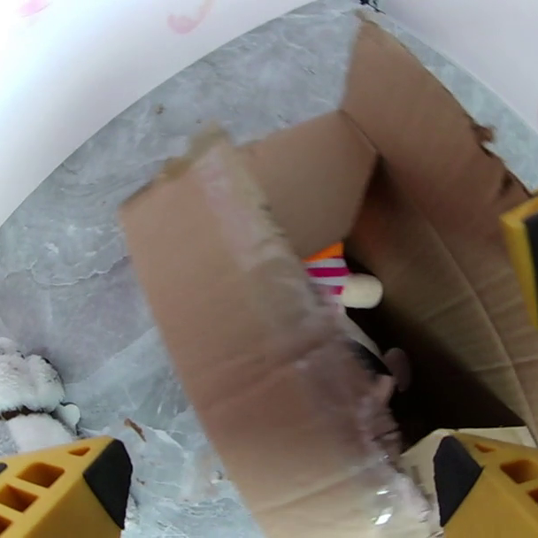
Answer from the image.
| claw tip to the grey-and-white soft toy at (14, 410) distance | 282 millimeters. |
